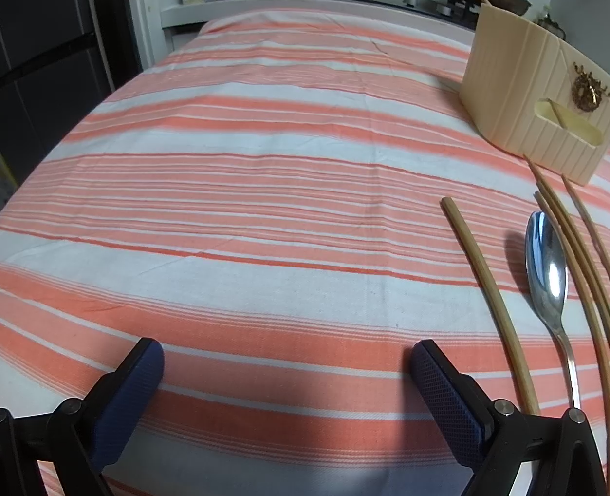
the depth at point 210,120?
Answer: approx. 20.9 cm
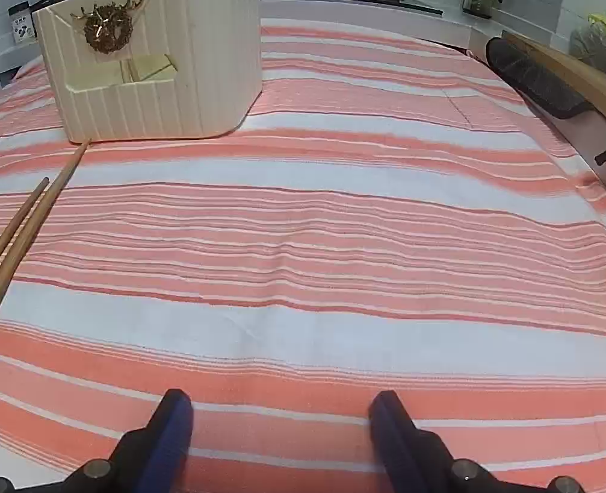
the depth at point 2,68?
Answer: approx. 58.4 cm
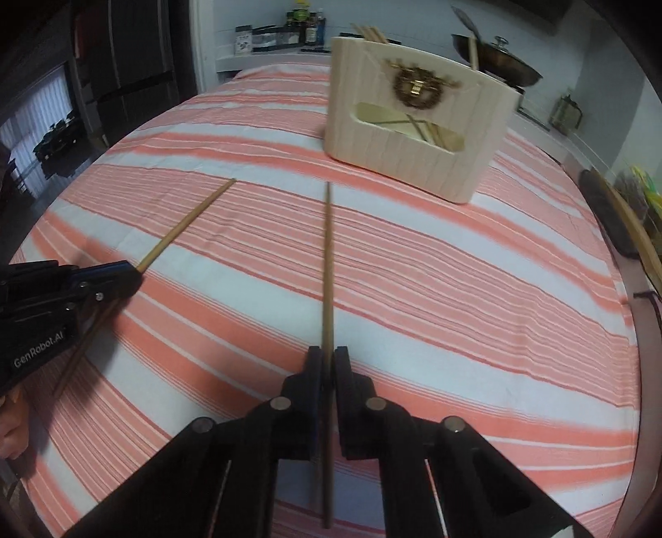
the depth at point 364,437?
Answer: approx. 6.7 cm
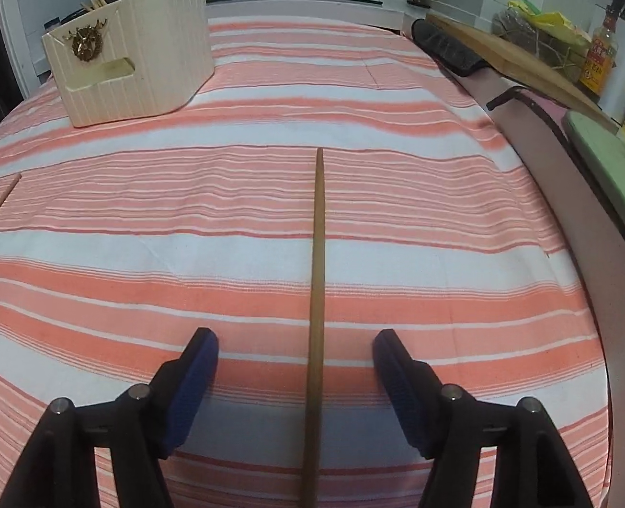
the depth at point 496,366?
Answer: approx. 11.3 cm
